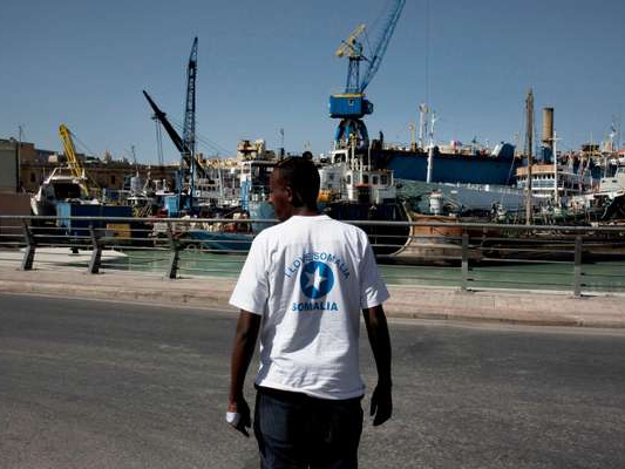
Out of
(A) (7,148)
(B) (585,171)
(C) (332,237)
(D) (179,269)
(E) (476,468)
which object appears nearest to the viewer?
(C) (332,237)

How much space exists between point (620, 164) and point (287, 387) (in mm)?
86773

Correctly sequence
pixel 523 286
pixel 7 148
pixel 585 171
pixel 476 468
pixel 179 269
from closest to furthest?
pixel 476 468
pixel 179 269
pixel 523 286
pixel 7 148
pixel 585 171

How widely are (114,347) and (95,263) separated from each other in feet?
23.7

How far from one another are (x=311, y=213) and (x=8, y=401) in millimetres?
3857

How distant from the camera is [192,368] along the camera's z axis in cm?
648

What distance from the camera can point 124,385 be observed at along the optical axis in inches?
230

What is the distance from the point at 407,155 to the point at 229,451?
72.3 meters

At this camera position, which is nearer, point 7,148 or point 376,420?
point 376,420

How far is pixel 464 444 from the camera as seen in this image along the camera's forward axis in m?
4.45

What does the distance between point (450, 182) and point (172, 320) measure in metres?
72.3

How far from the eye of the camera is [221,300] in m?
10.7

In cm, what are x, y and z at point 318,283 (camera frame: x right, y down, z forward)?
(2, 20, 268)

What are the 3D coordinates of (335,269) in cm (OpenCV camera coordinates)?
(10, 15, 269)

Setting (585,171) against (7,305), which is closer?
(7,305)

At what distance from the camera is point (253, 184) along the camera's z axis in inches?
1880

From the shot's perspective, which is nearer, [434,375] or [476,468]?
[476,468]

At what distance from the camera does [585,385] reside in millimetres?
5962

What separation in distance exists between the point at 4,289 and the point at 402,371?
364 inches

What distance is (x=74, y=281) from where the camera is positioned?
1270cm

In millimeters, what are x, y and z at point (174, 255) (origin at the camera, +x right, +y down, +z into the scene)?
(-2876, 426, 13289)

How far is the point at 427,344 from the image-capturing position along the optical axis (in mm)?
7754

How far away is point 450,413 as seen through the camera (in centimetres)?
513
